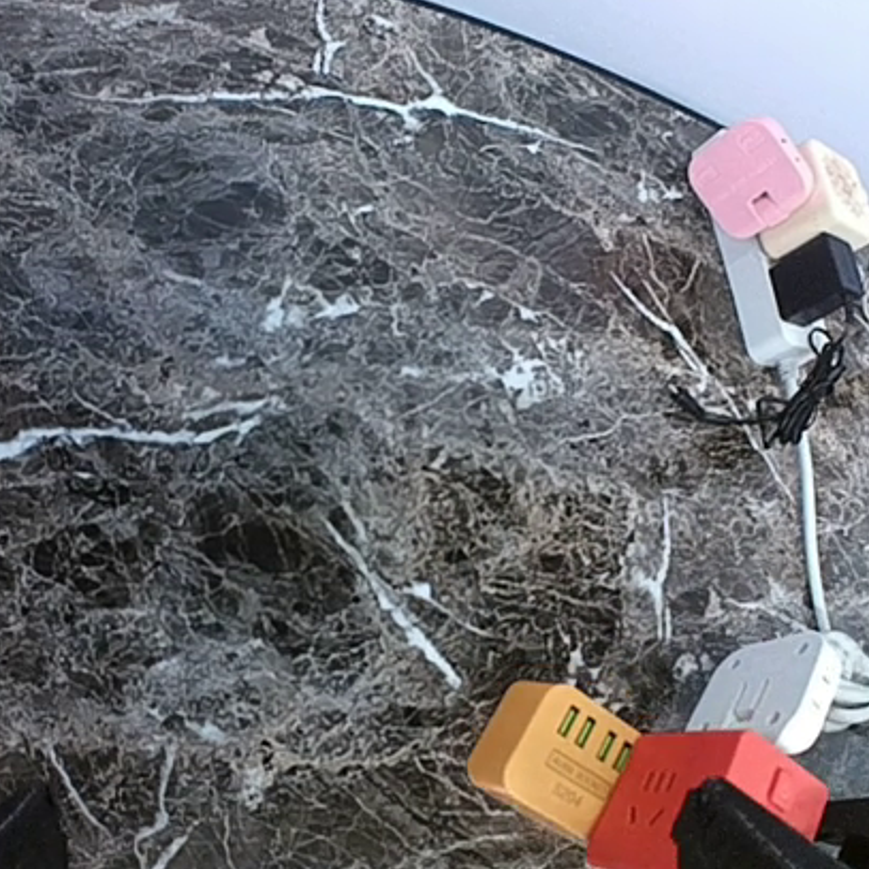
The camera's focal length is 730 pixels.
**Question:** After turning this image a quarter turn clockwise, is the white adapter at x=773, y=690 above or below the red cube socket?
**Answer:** below

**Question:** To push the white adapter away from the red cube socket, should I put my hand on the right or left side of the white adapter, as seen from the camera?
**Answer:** left

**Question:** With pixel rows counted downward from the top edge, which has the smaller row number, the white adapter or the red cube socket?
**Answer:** the white adapter

